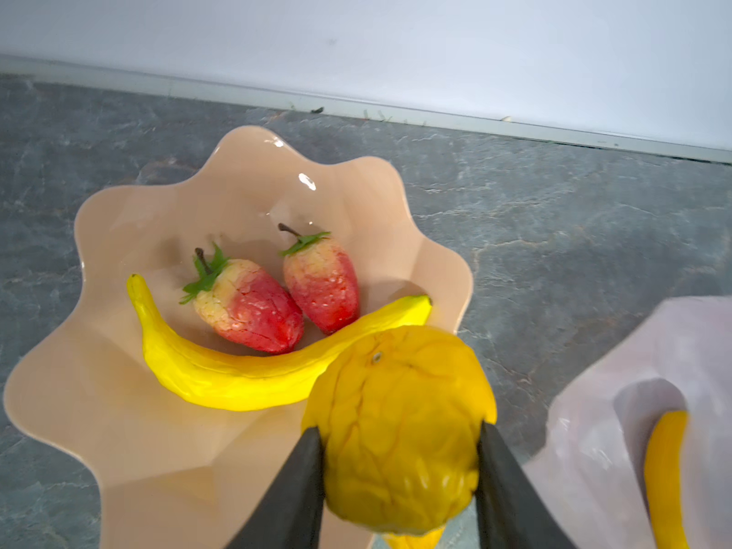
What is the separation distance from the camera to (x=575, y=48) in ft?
0.952

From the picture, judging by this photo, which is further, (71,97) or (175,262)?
(71,97)

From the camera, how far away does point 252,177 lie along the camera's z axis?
0.750ft

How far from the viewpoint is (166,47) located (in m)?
0.286

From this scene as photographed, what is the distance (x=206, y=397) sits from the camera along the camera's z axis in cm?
20.0

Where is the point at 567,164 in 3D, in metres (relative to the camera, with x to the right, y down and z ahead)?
(0.247, -0.126, 0.356)

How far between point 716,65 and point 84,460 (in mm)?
633

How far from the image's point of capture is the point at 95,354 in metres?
0.193

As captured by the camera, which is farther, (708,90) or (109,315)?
(708,90)

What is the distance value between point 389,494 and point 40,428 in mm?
190

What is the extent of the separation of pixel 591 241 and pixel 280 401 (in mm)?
357

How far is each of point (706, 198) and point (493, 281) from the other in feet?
1.238

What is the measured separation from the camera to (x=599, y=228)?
341 mm

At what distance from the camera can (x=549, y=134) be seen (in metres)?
0.372

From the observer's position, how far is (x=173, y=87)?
30.2cm

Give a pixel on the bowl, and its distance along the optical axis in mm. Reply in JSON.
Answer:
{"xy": [90, 404], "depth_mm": 187}

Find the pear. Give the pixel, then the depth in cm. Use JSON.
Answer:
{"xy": [390, 380], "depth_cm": 8.8}

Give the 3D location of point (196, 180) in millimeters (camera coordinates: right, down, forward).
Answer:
(-113, -59, 220)

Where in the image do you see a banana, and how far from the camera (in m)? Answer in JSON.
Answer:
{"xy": [233, 375], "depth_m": 0.206}

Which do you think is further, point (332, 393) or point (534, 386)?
point (534, 386)
